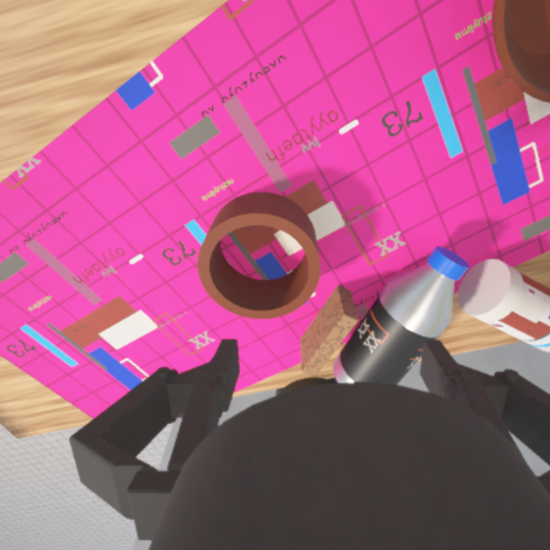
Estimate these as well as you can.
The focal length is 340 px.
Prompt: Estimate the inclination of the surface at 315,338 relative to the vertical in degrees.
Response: Approximately 0°

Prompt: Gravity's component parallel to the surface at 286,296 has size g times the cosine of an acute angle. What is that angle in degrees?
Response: Approximately 1°

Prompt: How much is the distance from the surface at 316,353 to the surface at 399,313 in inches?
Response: Approximately 3.2 in

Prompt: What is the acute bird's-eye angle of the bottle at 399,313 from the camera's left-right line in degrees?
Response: Approximately 68°

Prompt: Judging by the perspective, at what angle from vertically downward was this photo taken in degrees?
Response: Approximately 31°

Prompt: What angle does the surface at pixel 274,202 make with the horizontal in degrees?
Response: Approximately 90°

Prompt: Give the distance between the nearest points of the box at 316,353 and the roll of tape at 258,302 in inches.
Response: Approximately 1.4 in

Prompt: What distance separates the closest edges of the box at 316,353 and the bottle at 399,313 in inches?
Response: Approximately 0.6 in

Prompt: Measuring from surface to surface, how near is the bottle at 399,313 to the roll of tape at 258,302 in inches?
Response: Approximately 2.5 in

